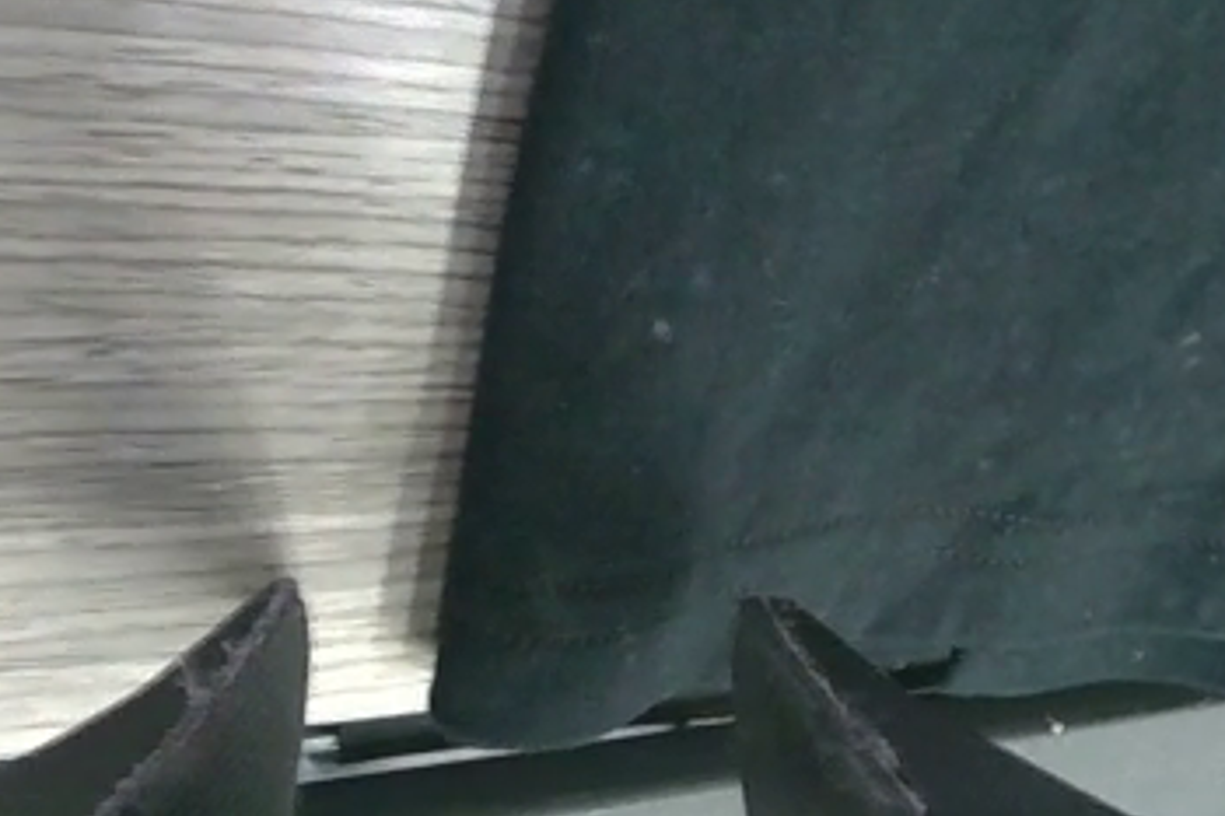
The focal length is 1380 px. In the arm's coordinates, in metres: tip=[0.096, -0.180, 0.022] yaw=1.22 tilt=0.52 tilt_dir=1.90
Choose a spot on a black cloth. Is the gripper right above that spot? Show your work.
Black cloth: at (1097, 190)
Where the gripper would land: (514, 600)
Offset right in the image ~ 0.075 m
Offset up in the image ~ 0.036 m
Image right, in the arm's axes = (cos(yaw), sin(yaw)) = (cos(1.22), sin(1.22)) = (0.344, 0.939)
Image up, in the arm's axes = (-sin(yaw), cos(yaw)) = (-0.939, 0.344)
Move = offset right * image right + offset up * image up = 0.075 * (0.344, 0.939) + 0.036 * (-0.939, 0.344) = (-0.008, 0.083) m
Goal = tip + move = (0.096, -0.180) + (-0.008, 0.083) = (0.088, -0.097) m
Distance to move = sqrt((-0.008)**2 + 0.083**2) = 0.083 m
Lined up (within 0.02 m)? 0.083 >= 0.02, so no
